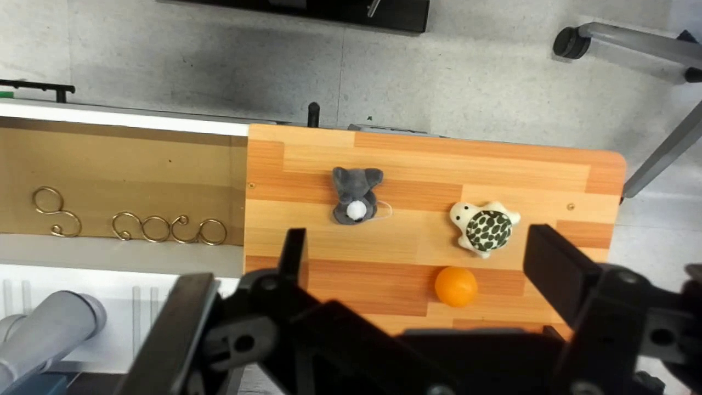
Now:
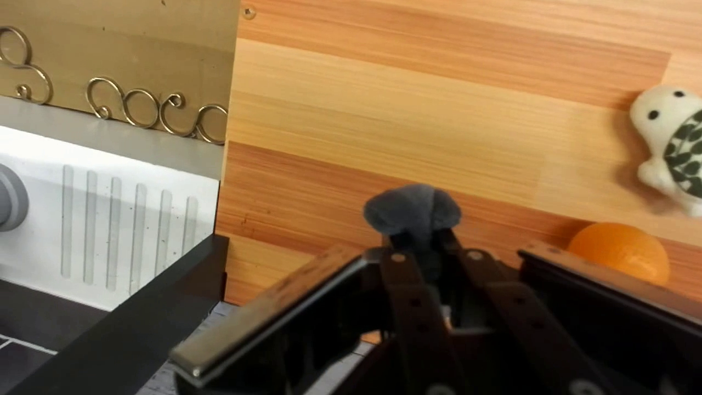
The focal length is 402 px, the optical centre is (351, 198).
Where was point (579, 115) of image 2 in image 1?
[429, 217]
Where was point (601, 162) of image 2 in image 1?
[443, 237]
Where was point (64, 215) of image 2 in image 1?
[136, 317]
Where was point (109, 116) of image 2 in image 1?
[130, 237]
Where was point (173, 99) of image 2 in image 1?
[180, 219]
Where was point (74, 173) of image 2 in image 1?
[142, 290]
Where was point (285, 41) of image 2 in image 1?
[273, 197]
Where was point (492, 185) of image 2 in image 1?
[394, 256]
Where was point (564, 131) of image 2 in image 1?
[423, 225]
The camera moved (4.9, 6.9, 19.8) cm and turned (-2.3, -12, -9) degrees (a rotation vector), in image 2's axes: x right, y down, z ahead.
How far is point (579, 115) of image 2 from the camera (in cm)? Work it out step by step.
Match in image 1: (429, 217)
Lens distortion: small
With the camera's turn undone = (429, 217) rotated by (2.3, 12, 9) degrees = (518, 221)
Parallax in y = 221 - 115 = 106 px
Pixels from centre = 221 - 198 = 23 px
Depth = (focal length * move down - pixels from centre * move ahead) / parallax = (402 * 6.9 - 23 * 19.8) / 106 = (2773.8 - 455.4) / 106 = 2318.4 / 106 = 21.9 cm
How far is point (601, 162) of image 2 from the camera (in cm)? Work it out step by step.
Match in image 1: (443, 237)
Lens distortion: small
With the camera's turn undone = (443, 237) rotated by (2.3, 12, 9) degrees = (530, 245)
Parallax in y = 245 - 162 = 83 px
Pixels from centre = 245 - 198 = 47 px
Depth = (focal length * move down - pixels from centre * move ahead) / parallax = (402 * 6.9 - 47 * 19.8) / 83 = (2773.8 - 930.6) / 83 = 1843.2 / 83 = 22.2 cm
